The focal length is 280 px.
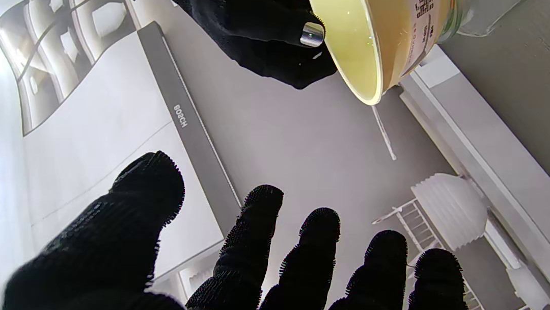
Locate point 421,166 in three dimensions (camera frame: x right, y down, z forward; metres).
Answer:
(0.232, 0.019, 0.438)

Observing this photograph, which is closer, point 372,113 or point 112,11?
point 372,113

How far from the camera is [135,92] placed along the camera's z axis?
587 mm

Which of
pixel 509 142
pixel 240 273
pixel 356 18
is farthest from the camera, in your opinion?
pixel 509 142

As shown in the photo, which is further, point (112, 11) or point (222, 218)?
point (112, 11)

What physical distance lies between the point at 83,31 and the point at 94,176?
1.161 ft

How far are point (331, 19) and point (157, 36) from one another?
514mm

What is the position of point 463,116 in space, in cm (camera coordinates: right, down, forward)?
(30.6, -6.2, 44.9)

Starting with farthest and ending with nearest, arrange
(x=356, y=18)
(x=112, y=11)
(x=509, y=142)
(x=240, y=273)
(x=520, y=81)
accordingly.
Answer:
(x=112, y=11)
(x=509, y=142)
(x=520, y=81)
(x=356, y=18)
(x=240, y=273)

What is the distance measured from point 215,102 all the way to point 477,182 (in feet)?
1.526

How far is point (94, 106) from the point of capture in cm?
63.1

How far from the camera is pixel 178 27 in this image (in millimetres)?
609

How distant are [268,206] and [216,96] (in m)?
0.453

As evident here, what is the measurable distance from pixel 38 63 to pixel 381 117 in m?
0.864

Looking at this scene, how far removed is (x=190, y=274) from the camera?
470 millimetres

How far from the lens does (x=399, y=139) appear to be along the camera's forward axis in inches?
17.99

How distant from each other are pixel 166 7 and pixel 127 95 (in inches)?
8.64

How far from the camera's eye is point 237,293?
3.99 inches

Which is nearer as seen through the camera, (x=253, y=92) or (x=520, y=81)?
(x=520, y=81)

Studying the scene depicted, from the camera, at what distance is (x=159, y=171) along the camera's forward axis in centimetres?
8.5

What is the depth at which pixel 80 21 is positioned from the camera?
676 millimetres

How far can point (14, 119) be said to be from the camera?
2.452ft

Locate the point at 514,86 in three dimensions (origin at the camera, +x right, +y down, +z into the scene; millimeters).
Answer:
(316, -91, 364)
